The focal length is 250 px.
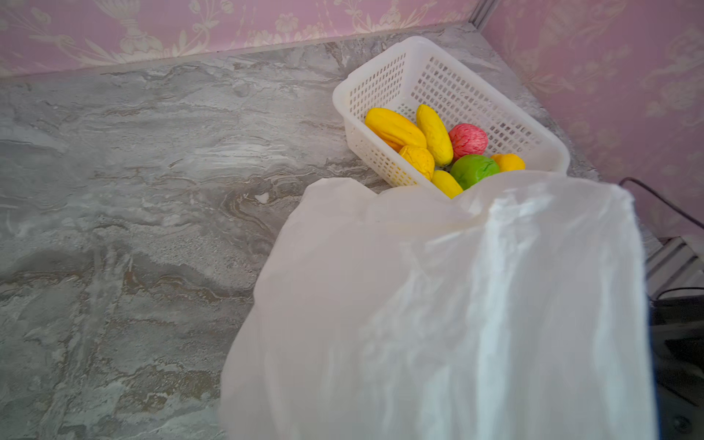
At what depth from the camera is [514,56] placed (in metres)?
0.720

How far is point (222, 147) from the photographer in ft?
1.375

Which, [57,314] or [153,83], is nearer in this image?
[57,314]

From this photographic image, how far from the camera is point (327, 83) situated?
522 mm

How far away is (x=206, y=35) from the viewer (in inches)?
19.27

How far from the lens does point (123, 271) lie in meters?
0.322

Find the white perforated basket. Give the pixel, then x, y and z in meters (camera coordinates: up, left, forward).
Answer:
(384, 79), at (0.233, -0.063, 0.452)

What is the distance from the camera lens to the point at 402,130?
1.443 ft

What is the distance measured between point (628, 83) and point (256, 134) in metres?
0.800

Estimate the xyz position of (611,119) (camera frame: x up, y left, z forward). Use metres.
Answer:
(0.213, -0.621, 0.584)

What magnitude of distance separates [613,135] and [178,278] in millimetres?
933

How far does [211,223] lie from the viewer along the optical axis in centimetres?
36.7

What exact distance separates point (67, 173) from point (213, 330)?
0.307 metres

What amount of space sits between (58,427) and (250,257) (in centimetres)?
24.2

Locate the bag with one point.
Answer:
(439, 305)

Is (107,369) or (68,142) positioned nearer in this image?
(107,369)

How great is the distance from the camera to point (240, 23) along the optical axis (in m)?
0.498

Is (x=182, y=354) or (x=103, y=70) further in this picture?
(x=103, y=70)

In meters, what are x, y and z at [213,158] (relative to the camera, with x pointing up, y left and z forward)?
(0.088, 0.224, 0.408)
